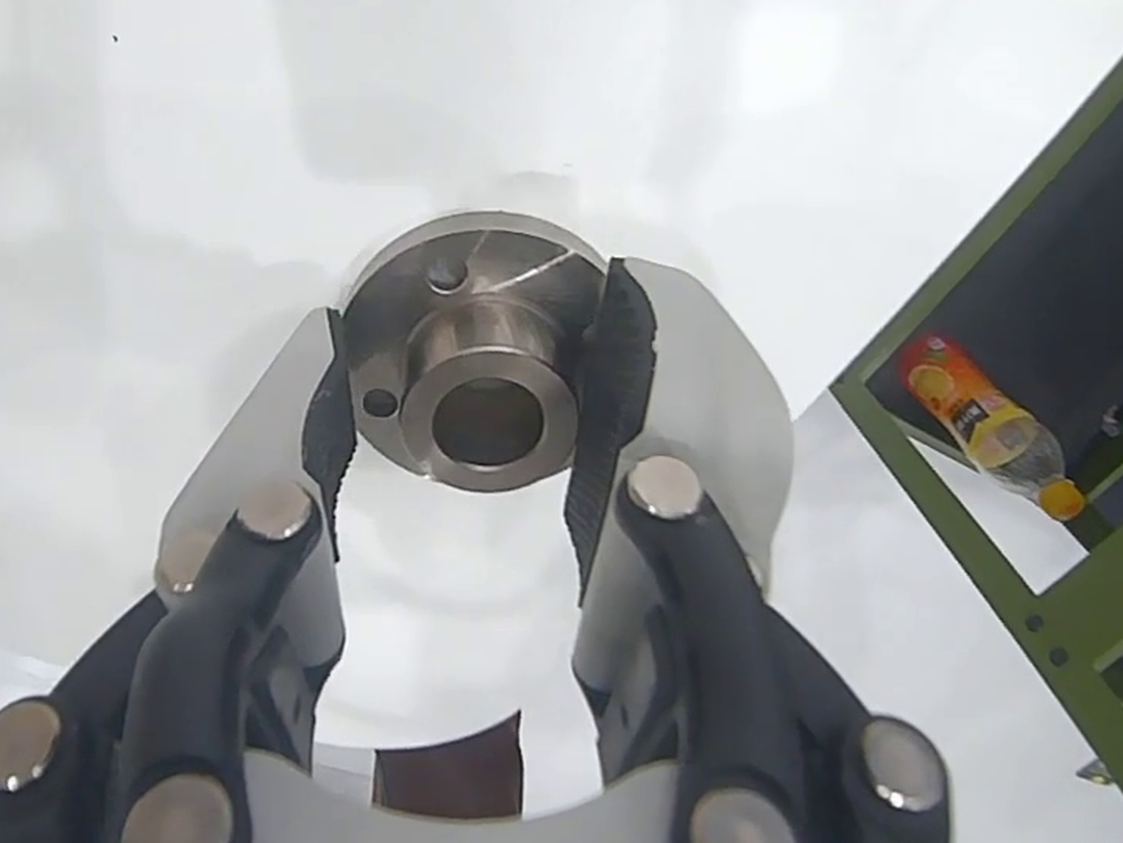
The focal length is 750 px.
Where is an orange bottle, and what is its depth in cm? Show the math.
Position in the image: (980, 420)
Edge pixels: (905, 348), (1077, 511)
Span in the image = √((1077 − 905)² + (511 − 348)²) = 237 px
Real span ≈ 20.8 cm
Depth = focal length × real span / span in the image = 750 × 20.8 / 237 = 65.8 cm
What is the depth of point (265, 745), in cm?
7.0
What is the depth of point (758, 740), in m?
0.063
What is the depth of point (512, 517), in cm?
16.5
